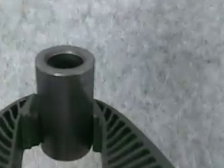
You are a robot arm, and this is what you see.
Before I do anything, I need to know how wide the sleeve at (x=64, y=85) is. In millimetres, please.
That'd be about 18 mm.
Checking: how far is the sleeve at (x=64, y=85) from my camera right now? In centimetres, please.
Approximately 11.2 cm.
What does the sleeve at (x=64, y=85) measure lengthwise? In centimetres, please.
That's around 4.3 cm.
